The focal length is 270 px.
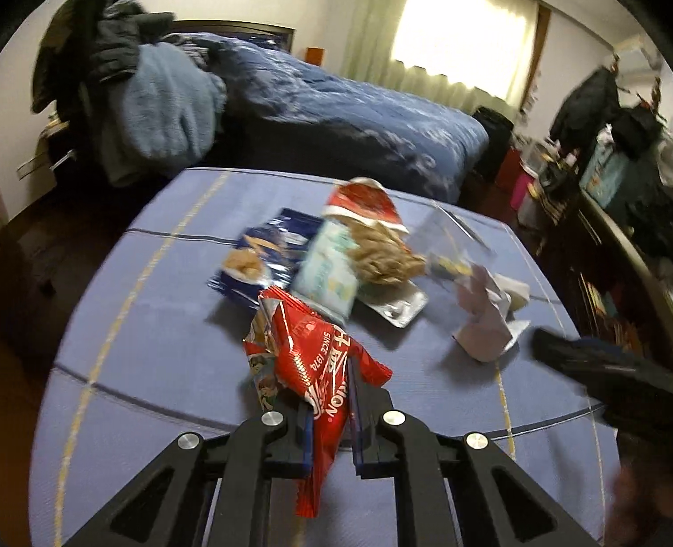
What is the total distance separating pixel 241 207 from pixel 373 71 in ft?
10.929

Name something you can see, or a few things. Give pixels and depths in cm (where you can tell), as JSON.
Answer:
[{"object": "blue snack bag", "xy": [263, 257], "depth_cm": 19.0}, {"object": "red-and-white wrapper", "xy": [361, 203], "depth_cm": 30.7}, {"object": "blister pack", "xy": [397, 306], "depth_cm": 21.1}, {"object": "blue tablecloth", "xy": [157, 328], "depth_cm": 16.6}, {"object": "red snack wrapper", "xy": [317, 358], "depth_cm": 9.8}, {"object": "clear plastic bag", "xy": [451, 239]}]

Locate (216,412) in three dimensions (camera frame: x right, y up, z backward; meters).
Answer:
(-0.073, -0.082, -0.137)

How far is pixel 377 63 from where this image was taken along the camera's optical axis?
2498 mm

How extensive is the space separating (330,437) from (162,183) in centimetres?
69.3

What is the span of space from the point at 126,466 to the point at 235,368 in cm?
10.3

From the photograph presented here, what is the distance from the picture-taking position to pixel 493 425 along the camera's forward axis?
16.0 cm

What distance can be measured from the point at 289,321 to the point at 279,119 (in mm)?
637

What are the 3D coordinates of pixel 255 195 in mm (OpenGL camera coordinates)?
(-100, 99, -321)

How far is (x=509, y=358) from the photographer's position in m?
0.211

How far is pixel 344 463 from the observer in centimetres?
13.1

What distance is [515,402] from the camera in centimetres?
17.7

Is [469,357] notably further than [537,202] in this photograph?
No

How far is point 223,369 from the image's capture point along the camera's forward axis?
15.9 cm

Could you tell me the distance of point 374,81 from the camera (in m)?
2.655

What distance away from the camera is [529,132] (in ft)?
6.823

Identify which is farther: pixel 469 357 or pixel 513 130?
pixel 513 130

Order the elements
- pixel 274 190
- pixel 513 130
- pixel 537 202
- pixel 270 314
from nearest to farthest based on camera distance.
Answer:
1. pixel 270 314
2. pixel 274 190
3. pixel 537 202
4. pixel 513 130
